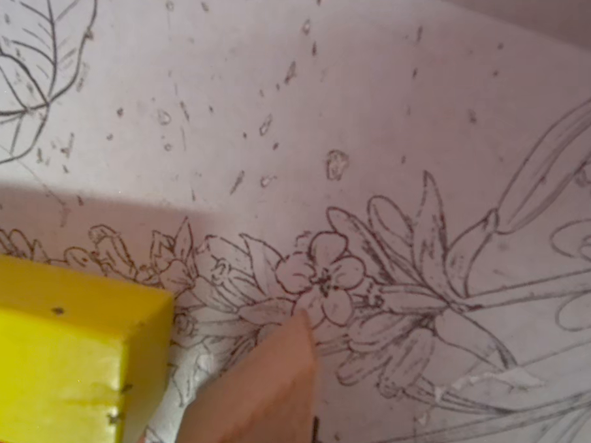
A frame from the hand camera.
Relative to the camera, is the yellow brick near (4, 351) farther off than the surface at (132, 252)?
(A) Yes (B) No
(B)
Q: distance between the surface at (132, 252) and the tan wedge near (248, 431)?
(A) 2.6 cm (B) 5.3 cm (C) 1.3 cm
(B)
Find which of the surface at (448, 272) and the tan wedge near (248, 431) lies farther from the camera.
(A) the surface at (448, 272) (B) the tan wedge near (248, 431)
(A)
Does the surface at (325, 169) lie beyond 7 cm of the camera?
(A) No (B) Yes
(B)
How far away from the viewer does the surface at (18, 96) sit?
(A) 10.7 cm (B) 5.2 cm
(A)
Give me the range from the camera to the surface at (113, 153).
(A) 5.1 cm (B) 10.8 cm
(B)
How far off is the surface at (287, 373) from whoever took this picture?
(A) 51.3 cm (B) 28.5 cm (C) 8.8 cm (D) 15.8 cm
(C)
